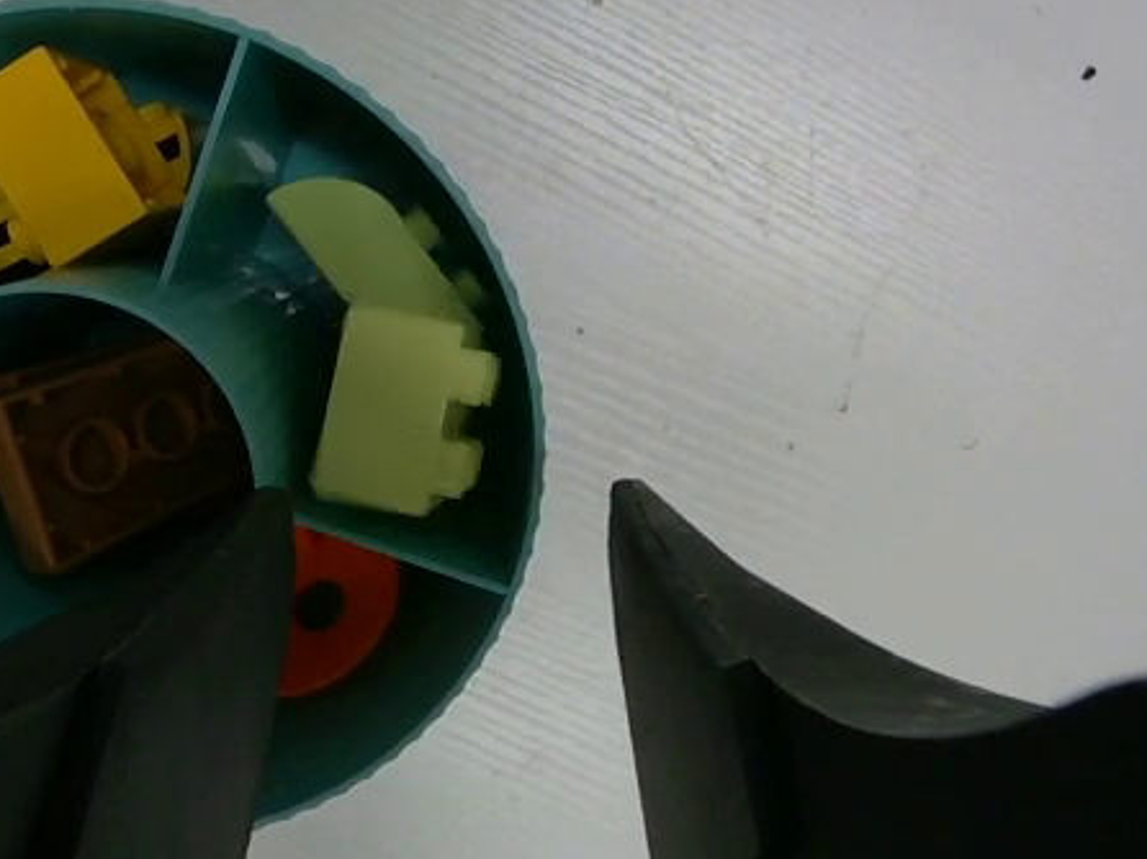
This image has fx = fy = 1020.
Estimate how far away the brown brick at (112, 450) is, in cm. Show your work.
Physical size ~ 3.4 cm
Endpoints: (80, 359), (142, 533)
Size in pixels = sqrt((142 - 80)**2 + (533 - 359)**2) = 185 px
Distance from the camera = focal length * physical size / size in pixels = 1020 * 3.4 / 185 = 18.7 cm
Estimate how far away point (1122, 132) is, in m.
0.26
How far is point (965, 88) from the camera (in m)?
0.26
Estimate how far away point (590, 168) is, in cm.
25.7
